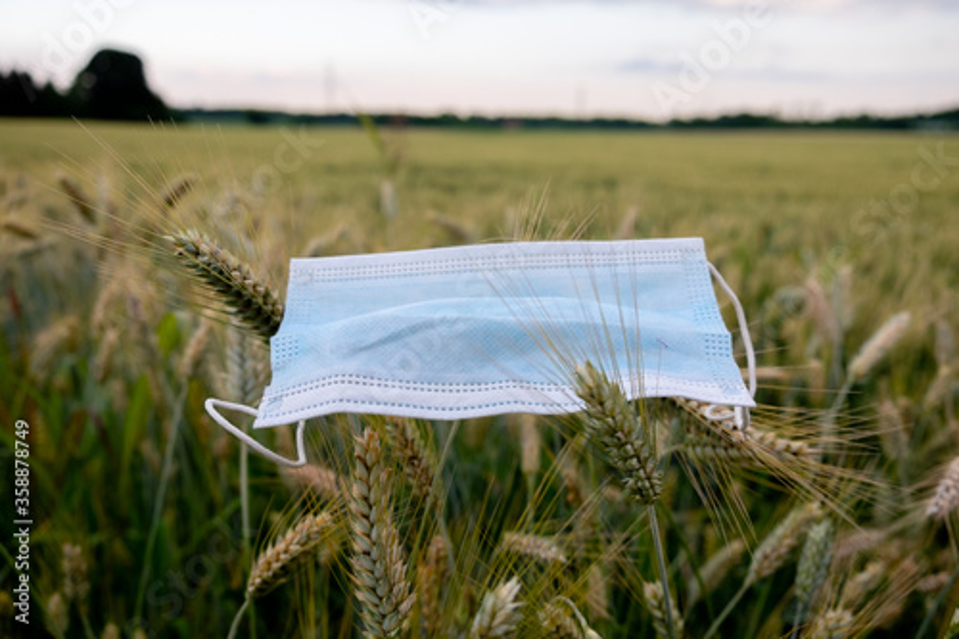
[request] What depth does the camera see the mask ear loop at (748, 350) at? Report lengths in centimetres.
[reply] approximately 30.3 centimeters
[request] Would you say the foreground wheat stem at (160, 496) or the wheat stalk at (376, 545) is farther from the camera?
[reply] the foreground wheat stem
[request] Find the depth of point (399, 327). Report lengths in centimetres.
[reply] approximately 31.5 centimeters
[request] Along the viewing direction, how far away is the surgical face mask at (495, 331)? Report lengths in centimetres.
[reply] approximately 31.7 centimeters
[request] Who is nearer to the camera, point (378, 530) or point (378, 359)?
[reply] point (378, 530)
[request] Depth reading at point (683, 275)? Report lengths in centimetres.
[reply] approximately 34.6 centimeters
